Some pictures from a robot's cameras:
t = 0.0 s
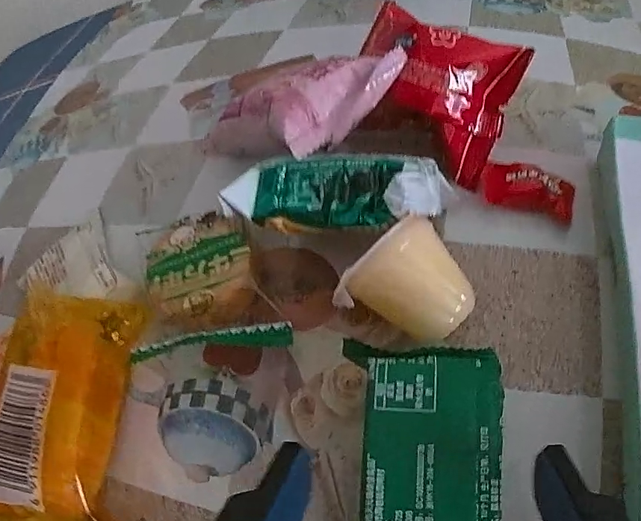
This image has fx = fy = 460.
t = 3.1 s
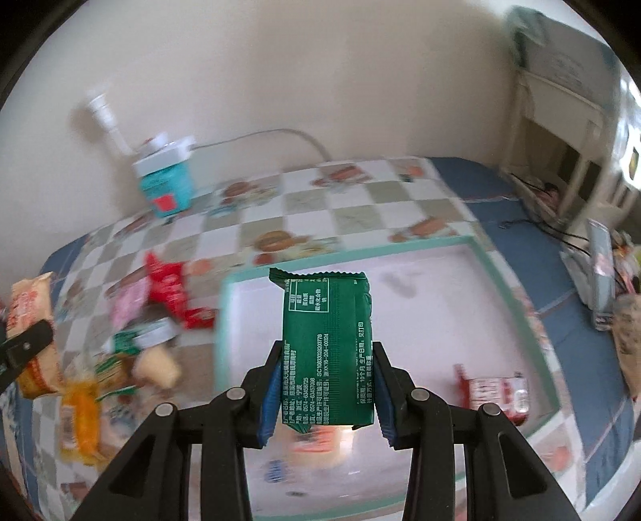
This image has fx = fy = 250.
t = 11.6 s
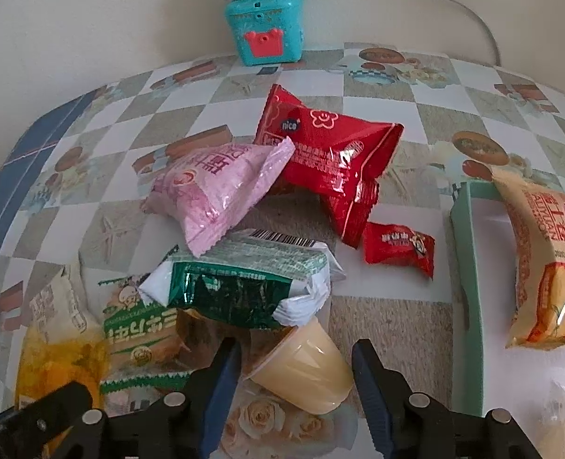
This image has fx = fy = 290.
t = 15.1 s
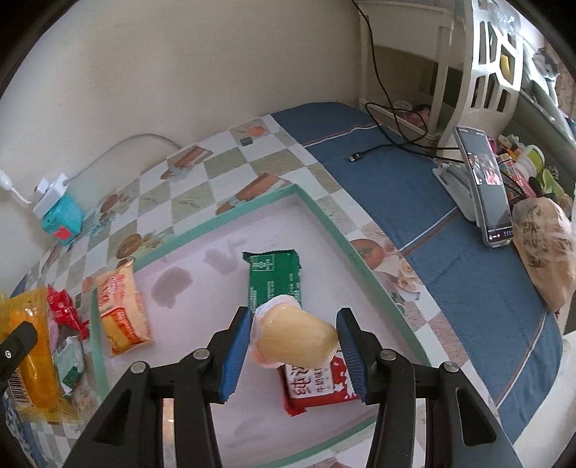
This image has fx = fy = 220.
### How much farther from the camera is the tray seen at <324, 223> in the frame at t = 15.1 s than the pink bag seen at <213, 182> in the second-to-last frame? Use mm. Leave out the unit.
96

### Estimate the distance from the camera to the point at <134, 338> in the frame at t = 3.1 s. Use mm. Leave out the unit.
180

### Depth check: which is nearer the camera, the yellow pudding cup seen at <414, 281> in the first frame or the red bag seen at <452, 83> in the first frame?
yellow pudding cup

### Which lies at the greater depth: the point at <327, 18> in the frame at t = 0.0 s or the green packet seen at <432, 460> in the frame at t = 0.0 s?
point at <327, 18> in the frame at t = 0.0 s

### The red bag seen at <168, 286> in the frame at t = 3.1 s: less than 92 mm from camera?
nope

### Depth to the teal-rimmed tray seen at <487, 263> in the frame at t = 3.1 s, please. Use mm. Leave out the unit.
246

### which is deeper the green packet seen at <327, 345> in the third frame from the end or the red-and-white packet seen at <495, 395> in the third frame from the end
red-and-white packet

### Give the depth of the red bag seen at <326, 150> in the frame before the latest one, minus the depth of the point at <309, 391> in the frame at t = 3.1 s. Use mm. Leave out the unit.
34

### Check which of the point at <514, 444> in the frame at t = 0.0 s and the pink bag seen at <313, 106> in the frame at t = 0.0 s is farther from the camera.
pink bag seen at <313, 106> in the frame at t = 0.0 s

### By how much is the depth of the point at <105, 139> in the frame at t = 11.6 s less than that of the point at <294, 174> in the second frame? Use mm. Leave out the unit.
136

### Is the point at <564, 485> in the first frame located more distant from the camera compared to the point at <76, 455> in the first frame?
nope

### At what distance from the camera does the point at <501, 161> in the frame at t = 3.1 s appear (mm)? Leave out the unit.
451

